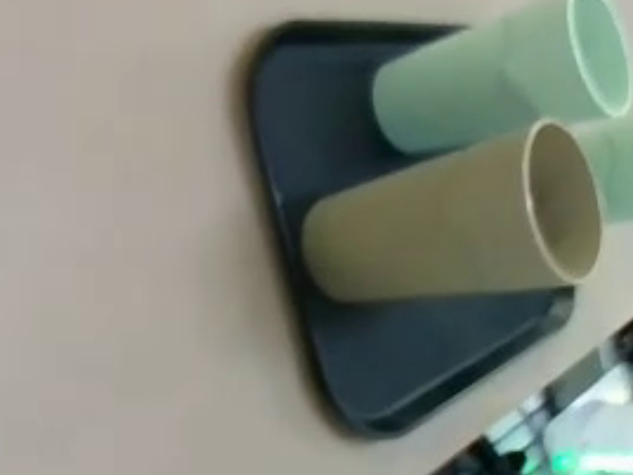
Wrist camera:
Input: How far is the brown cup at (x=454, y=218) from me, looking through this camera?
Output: Somewhere near 419 millimetres.
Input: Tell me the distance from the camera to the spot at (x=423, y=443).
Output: It's about 552 millimetres away.
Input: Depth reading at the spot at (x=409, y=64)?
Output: Close to 561 millimetres.
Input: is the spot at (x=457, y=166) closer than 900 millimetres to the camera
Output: yes
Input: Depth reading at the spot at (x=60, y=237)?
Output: I'd say 391 millimetres.
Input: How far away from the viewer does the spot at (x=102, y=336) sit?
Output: It's about 398 millimetres away.
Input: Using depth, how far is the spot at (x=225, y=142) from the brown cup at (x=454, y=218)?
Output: roughly 139 millimetres
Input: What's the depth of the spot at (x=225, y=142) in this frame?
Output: Approximately 477 millimetres.
